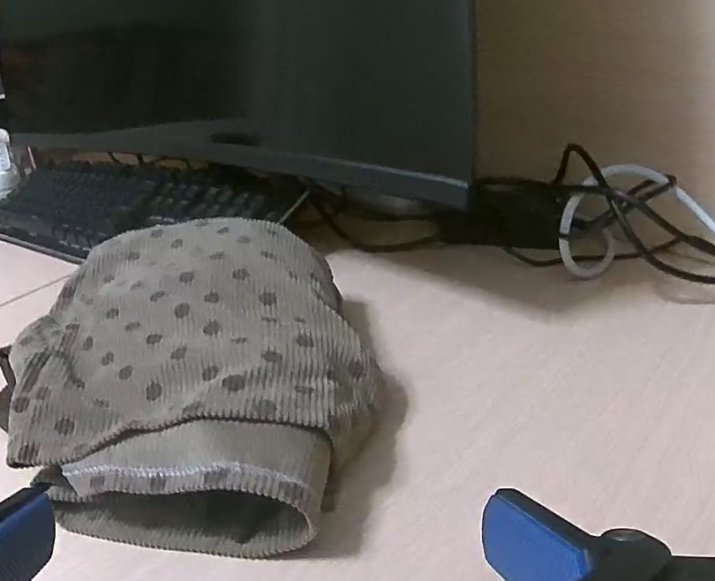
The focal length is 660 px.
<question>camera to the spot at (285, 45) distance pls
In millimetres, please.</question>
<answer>444</answer>
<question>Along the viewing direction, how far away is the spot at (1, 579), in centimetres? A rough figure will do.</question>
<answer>9</answer>
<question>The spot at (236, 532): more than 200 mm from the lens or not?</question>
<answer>Yes</answer>
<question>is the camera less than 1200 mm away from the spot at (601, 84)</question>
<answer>Yes</answer>
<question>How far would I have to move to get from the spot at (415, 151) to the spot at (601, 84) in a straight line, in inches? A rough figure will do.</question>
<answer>8</answer>
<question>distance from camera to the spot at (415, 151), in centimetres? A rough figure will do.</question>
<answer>40</answer>
